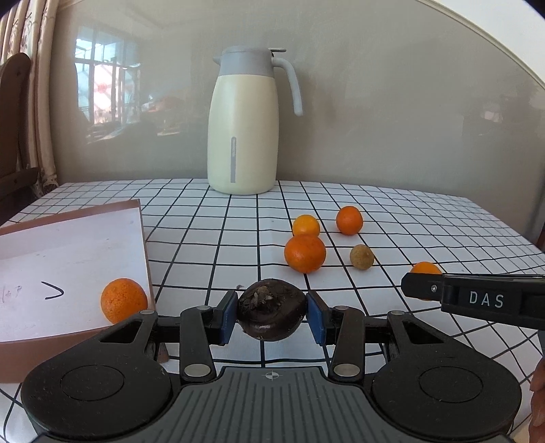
If a robot misplaced the brown fruit chunk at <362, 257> onto the dark brown fruit at <271, 308>'s location, which direction in the image fixes it, left or right?
(1) left
(2) right
(2)
If the jug and the brown fruit chunk were swept rightward together in the camera's view, which of the brown fruit chunk or the jug would be at the back, liable to be bumped from behind?
(1) the brown fruit chunk
(2) the jug
(2)
Using a camera frame where z increases straight out from the lens, is the z value of the brown fruit chunk smaller than that of the jug?
(1) no
(2) yes
(2)
In a nearest-first ordering of the brown fruit chunk and the dark brown fruit at <271, 308> by distance from the camera, would placing the dark brown fruit at <271, 308> second be wrong or correct?
(1) wrong
(2) correct
(1)
